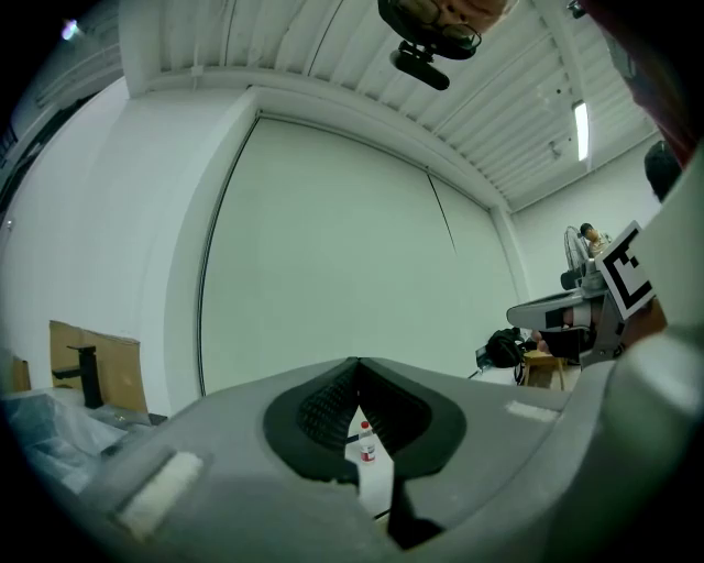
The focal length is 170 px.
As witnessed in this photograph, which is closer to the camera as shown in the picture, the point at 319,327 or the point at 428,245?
the point at 319,327

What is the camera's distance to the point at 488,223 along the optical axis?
2.035 metres

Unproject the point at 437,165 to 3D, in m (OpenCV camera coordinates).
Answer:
(0.928, -1.238, 1.504)

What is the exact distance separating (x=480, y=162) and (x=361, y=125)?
70.07 inches

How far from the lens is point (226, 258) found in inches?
23.65

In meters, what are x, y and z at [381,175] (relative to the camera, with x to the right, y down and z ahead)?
(0.220, -0.797, 1.161)

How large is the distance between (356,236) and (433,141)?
5.156 ft

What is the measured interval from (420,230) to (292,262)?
0.949 metres

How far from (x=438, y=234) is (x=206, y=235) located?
152.1 cm

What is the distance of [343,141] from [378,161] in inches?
13.04

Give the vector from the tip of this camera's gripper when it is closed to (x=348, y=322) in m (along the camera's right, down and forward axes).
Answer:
(-0.030, 0.157, 0.646)

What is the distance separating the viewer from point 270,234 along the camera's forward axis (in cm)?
70.7

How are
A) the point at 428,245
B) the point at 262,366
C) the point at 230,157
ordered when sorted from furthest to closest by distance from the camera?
the point at 428,245
the point at 230,157
the point at 262,366

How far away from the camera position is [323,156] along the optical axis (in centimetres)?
97.3

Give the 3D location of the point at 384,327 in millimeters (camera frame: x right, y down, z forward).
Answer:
(164, 257, 830)

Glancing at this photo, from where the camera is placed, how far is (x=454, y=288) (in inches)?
46.55

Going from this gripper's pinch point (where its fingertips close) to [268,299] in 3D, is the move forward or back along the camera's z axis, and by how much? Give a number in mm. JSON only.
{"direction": "forward", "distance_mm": 529}

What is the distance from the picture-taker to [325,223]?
0.840 meters

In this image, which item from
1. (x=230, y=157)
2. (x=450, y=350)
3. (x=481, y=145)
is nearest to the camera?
(x=230, y=157)

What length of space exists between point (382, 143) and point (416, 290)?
1.344 m

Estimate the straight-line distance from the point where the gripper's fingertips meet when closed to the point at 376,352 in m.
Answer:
0.746

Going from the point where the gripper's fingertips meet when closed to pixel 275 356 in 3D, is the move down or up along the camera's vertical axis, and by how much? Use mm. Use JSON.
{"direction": "down", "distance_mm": 265}

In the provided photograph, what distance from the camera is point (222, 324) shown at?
0.538 m

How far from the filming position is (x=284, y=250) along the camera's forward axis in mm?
718

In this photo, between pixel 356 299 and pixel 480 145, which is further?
pixel 480 145

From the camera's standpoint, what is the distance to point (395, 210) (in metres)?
1.105

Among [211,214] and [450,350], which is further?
[450,350]
